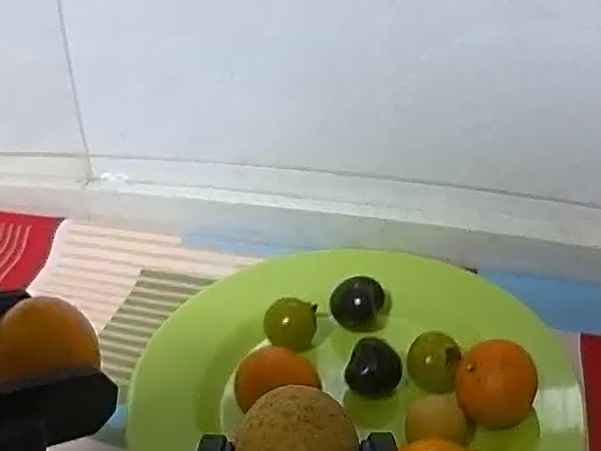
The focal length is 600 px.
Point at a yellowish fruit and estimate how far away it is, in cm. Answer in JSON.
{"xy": [430, 418], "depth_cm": 25.1}
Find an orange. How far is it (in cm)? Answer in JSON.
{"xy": [495, 378], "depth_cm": 25.2}
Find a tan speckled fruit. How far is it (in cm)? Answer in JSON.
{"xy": [295, 444], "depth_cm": 10.8}
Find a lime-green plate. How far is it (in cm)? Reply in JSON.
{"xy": [180, 391], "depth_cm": 28.6}
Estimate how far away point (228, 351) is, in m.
0.313
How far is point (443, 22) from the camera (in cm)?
28.9
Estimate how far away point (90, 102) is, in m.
0.377
